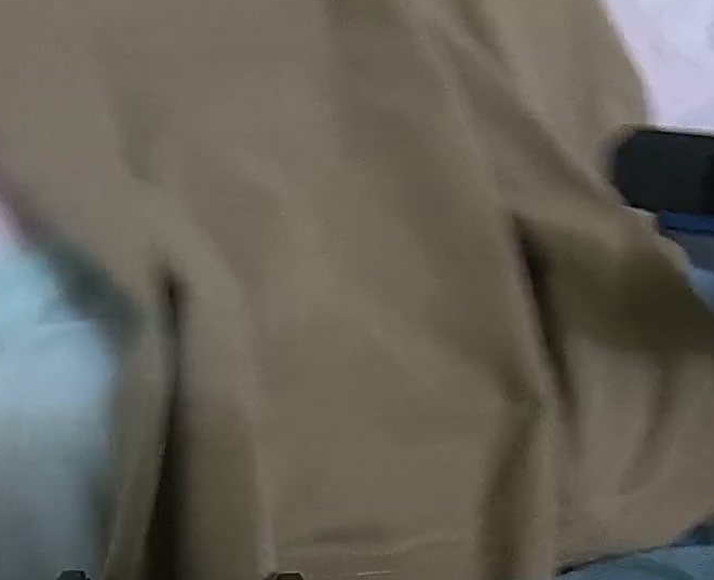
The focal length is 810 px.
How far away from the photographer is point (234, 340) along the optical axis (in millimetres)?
179

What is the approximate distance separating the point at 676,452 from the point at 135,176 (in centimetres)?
17.4

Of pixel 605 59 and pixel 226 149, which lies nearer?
pixel 226 149

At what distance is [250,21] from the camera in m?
0.23

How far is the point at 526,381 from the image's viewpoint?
212 mm

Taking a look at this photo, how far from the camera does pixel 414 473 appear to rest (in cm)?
19.6

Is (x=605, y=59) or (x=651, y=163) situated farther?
(x=605, y=59)

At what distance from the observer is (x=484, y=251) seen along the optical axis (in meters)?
0.22

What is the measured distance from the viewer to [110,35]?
216 millimetres

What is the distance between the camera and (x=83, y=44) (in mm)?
213

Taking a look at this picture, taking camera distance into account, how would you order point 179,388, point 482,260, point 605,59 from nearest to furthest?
point 179,388 < point 482,260 < point 605,59

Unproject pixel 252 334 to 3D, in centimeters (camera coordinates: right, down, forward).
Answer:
(-2.4, 1.0, 18.7)

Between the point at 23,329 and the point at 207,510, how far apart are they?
0.07 meters

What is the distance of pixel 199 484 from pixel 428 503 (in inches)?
2.39

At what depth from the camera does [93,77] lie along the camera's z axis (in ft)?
0.69

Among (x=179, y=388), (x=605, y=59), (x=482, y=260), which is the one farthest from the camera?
(x=605, y=59)

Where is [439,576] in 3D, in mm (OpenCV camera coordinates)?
(22, 68, 188)

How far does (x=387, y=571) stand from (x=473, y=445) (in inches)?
1.58

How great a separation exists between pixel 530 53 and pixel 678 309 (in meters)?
0.10

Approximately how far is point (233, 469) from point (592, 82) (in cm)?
19.2

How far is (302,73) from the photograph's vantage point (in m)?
0.23

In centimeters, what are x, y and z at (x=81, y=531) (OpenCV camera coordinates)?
(-6.2, 5.5, 17.3)

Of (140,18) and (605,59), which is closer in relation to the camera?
(140,18)
